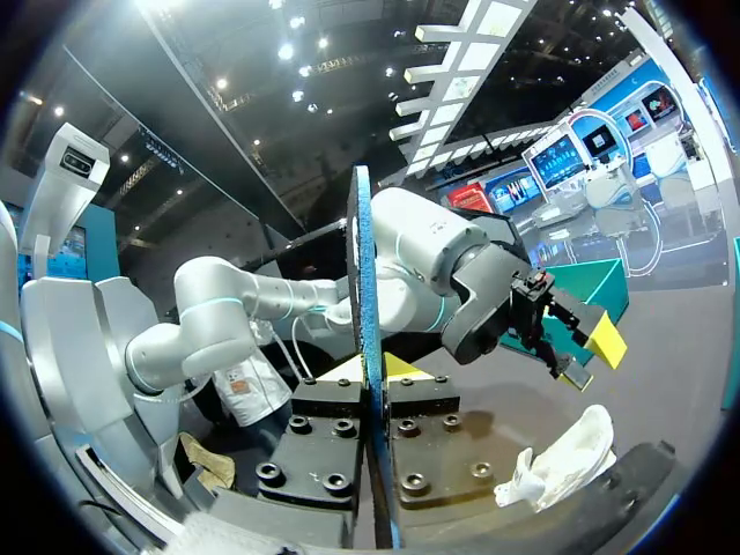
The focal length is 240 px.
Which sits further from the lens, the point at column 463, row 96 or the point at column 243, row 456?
The point at column 463, row 96, I'd say.
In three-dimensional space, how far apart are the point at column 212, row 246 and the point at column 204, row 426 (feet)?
Approximately 12.5 ft.
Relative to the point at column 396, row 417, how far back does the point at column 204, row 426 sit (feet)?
It's 8.0 ft deeper.
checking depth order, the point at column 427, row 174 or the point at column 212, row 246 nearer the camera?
The point at column 212, row 246 is nearer the lens.
